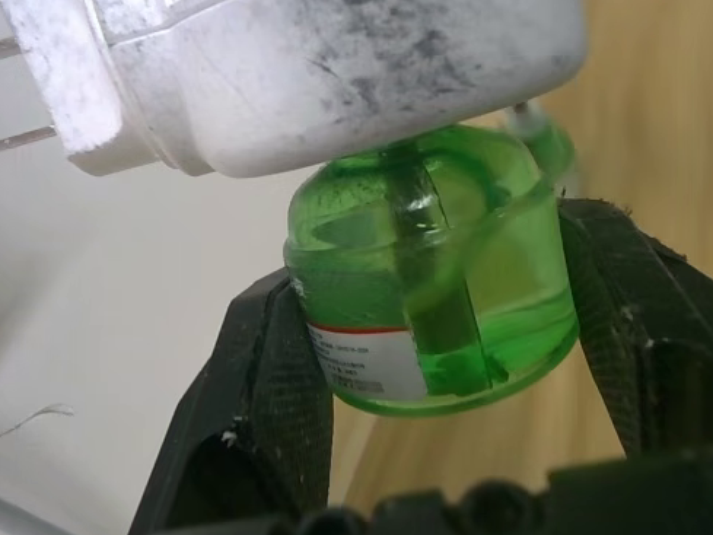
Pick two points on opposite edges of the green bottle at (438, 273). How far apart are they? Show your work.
Actual size: about 3.8 cm
Endpoints: (305, 312), (560, 238)
Size in the image = sqrt((560 - 305)^2 + (312 - 238)^2) = 266 px
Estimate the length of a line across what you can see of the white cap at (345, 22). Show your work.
Actual size: about 6.6 cm
Endpoints: (10, 22), (581, 22)
Size in the image = 581 - 10 = 571 px
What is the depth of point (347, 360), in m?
0.08
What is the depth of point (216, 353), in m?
0.07
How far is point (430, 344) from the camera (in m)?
0.08
